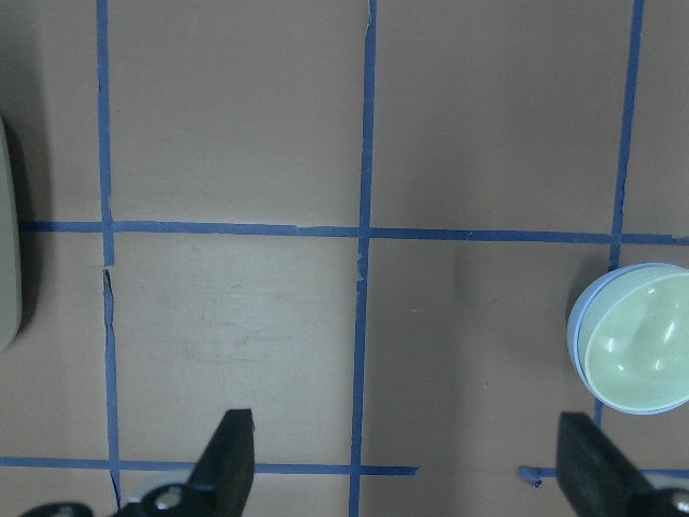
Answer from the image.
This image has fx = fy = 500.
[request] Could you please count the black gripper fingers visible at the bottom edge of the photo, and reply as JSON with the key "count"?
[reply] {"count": 2}
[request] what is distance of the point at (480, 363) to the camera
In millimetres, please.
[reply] 493
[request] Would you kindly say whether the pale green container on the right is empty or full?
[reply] It is empty.
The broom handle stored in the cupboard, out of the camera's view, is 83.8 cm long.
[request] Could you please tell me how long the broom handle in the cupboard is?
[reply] 83.8 cm
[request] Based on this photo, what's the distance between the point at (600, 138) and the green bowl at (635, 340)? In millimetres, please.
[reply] 194
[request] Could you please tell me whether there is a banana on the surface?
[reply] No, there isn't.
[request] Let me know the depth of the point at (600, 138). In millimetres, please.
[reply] 465
